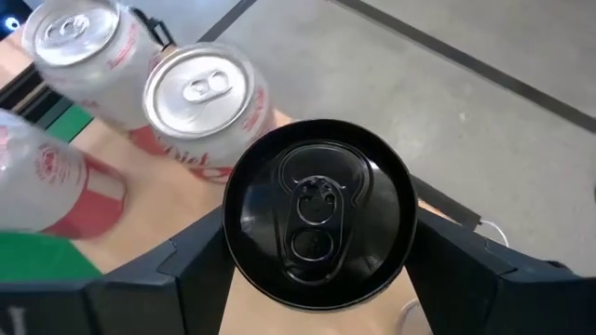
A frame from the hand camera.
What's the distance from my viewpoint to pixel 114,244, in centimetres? Approximately 25.0 centimeters
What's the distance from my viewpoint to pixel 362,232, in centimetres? Approximately 8.4 centimeters
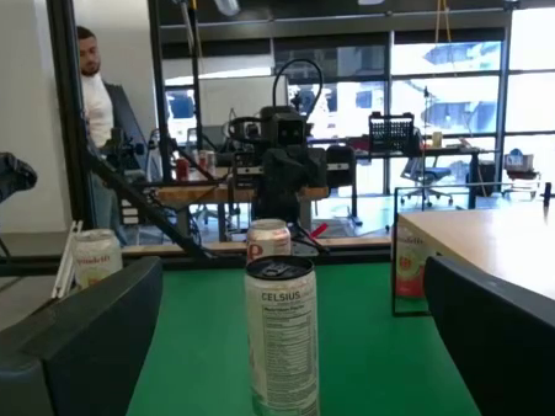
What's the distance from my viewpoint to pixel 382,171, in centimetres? Approximately 408.8 centimeters
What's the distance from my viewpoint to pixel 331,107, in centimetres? Approximately 434.2 centimeters
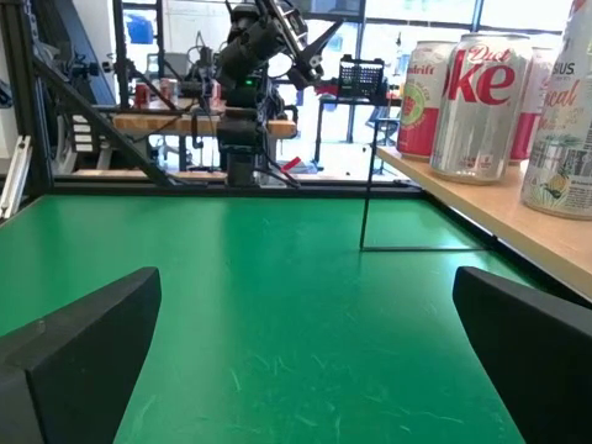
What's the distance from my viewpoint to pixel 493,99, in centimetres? Approximately 36.3 centimeters
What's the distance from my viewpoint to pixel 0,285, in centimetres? Approximately 49.7 centimeters
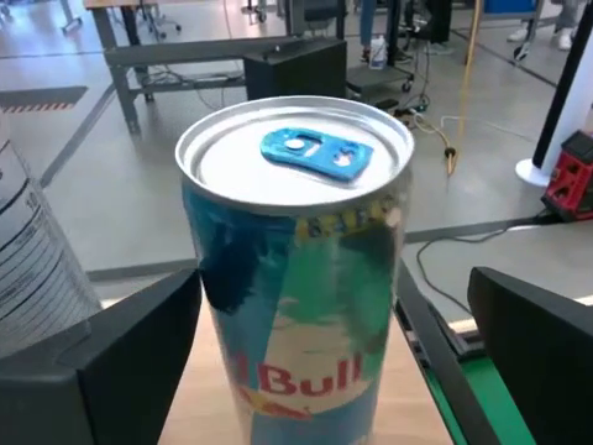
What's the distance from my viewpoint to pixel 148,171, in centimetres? Approximately 238.5 centimeters
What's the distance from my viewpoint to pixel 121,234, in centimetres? Approximately 192.8 centimeters
